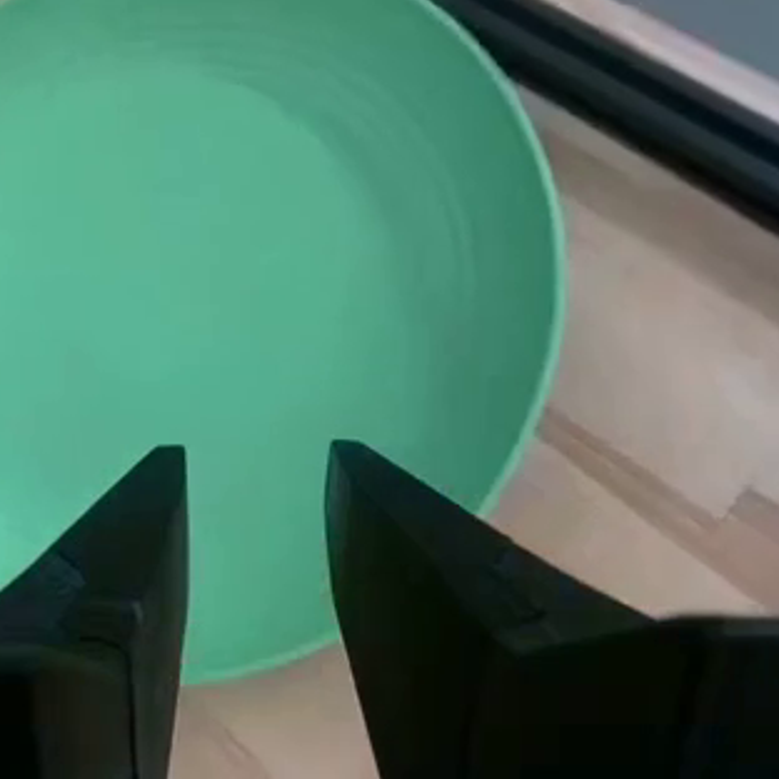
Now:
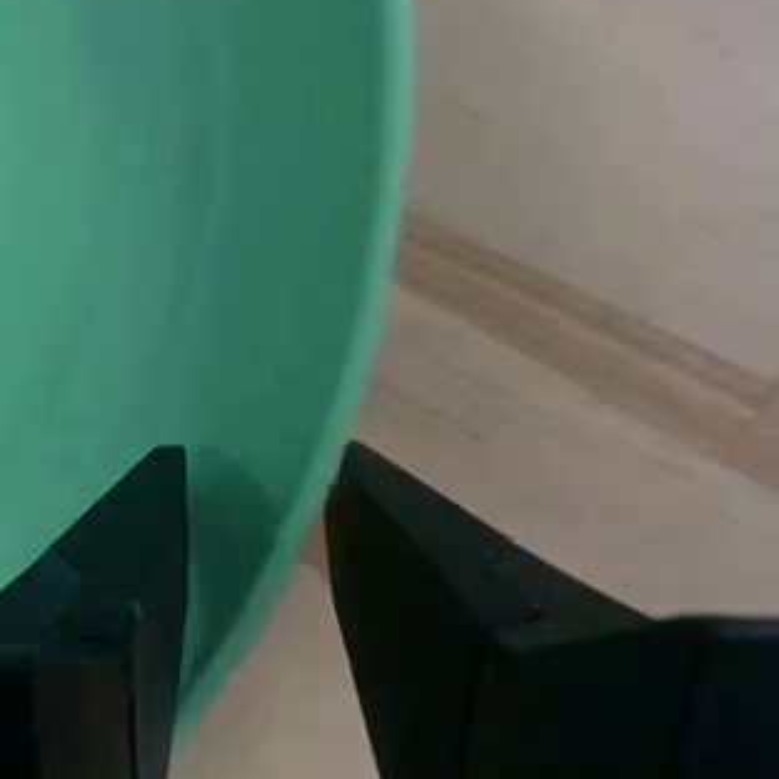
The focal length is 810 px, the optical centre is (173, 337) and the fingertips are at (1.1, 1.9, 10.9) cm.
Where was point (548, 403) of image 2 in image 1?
[606, 508]
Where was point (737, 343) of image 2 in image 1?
[701, 498]
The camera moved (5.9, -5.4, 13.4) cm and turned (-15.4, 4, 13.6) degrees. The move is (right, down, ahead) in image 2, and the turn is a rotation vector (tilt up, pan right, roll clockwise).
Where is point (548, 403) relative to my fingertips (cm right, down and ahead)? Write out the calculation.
Match in image 1: (606, 508)
Lens distortion: small
With the camera's turn undone = (606, 508) rotated by (15.4, -4, -13.6) degrees = (536, 192)
Parallax in y = 192 - 403 = -211 px
Pixels from centre = 192 - 337 = -145 px
Depth = (focal length · move down - pixels from centre · move ahead) / parallax = (810 · (-5.4) - (-145) · 13.4) / (-211) = (-4374 - (-1943)) / (-211) = -2431 / (-211) = 11.5 cm
Right of the camera = (x - centre x) · depth / focal length = (548 - 173) · 11.5 / 810 = 5.3 cm
Down from the camera = (y - centre y) · depth / focal length = (403 - 337) · 11.5 / 810 = 0.9 cm
Offset = (right, down, depth) - fingertips = (5.3, 0.9, 11.5) - (1.1, 1.9, 10.9) = (4.2, -1.0, 0.6) cm
Between the fingers? maybe
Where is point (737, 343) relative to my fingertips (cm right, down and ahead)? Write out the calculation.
Match in image 1: (701, 498)
Lens distortion: small
With the camera's turn undone = (701, 498) rotated by (15.4, -4, -13.6) degrees = (622, 161)
Parallax in y = 161 - 343 = -182 px
Pixels from centre = 161 - 337 = -176 px
Depth = (focal length · move down - pixels from centre · move ahead) / parallax = (810 · (-5.4) - (-176) · 13.4) / (-182) = (-4374 - (-2358.4)) / (-182) = -2015.6 / (-182) = 11.1 cm
Right of the camera = (x - centre x) · depth / focal length = (737 - 173) · 11.1 / 810 = 7.7 cm
Down from the camera = (y - centre y) · depth / focal length = (343 - 337) · 11.1 / 810 = 0.1 cm
Offset = (right, down, depth) - fingertips = (7.7, 0.1, 11.1) - (1.1, 1.9, 10.9) = (6.6, -1.8, 0.2) cm
Between the fingers? no
